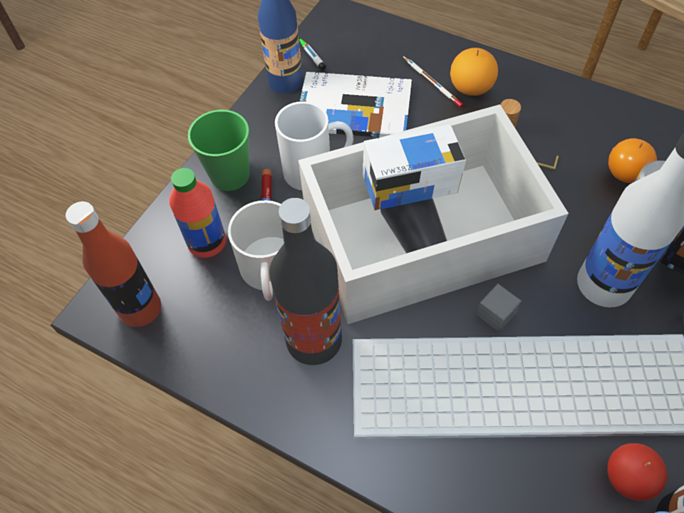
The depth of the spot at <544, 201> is 88 cm.
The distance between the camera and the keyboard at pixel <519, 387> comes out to 84 cm.
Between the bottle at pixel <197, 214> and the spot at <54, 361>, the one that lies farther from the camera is the spot at <54, 361>.
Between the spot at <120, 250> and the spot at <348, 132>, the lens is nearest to the spot at <120, 250>.
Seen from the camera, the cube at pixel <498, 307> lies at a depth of 87 cm.
